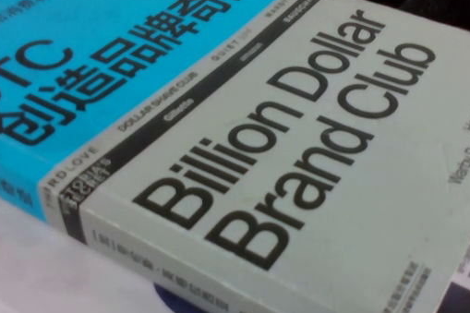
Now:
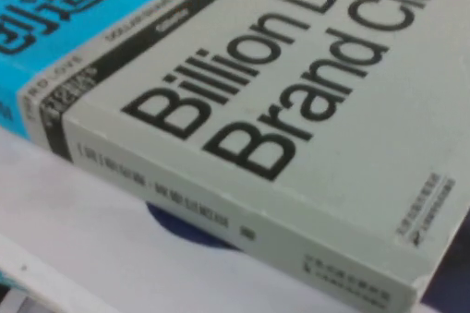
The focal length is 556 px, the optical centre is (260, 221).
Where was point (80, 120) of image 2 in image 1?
[96, 211]
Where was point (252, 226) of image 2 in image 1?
[250, 312]
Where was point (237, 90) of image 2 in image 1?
[237, 178]
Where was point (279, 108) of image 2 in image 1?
[274, 197]
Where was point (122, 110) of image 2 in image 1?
[133, 200]
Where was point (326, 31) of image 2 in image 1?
[317, 119]
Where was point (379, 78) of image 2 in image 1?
[365, 165]
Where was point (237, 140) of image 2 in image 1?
[236, 230]
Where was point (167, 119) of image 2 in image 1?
[173, 209]
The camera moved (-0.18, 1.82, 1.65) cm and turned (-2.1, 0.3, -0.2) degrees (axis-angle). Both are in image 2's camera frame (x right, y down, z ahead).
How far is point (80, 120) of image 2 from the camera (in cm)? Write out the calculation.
Same point in image 1: (96, 211)
Lens distortion: small
Corrected for the turn = (96, 211) rotated by (2.1, -0.3, 0.2) degrees = (93, 190)
Shift in y = 190 − 120 = 70 px
Pixels from centre = 190 − 221 = -31 px
Depth = (focal length × move down − pixels from centre × move ahead) ÷ shift = (556 × 1.82 − (-31) × 1.65) ÷ 70 = (1011.92 − (-51.15)) ÷ 70 = 1063.07 ÷ 70 = 15.2 cm
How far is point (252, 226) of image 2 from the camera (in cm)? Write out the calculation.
Same point in image 1: (250, 312)
Lens distortion: small
Corrected for the turn = (250, 312) rotated by (2.1, -0.3, 0.2) degrees = (247, 291)
Shift in y = 291 − 226 = 65 px
Pixels from centre = 291 − 221 = 70 px
Depth = (focal length × move down − pixels from centre × move ahead) ÷ shift = (556 × 1.82 − 70 × 1.65) ÷ 65 = (1011.92 − 115.5) ÷ 65 = 896.42 ÷ 65 = 13.8 cm
